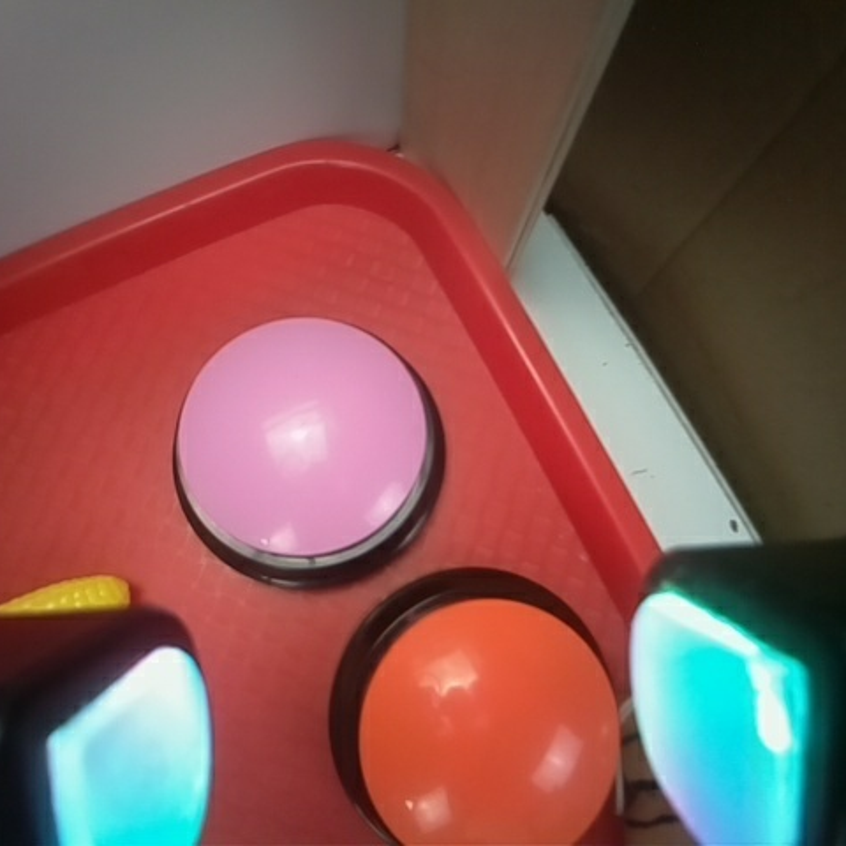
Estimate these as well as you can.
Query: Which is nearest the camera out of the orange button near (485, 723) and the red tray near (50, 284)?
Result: the orange button
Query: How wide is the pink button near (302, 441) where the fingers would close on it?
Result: 7.0 cm
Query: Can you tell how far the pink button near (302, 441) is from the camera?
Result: 16.1 cm
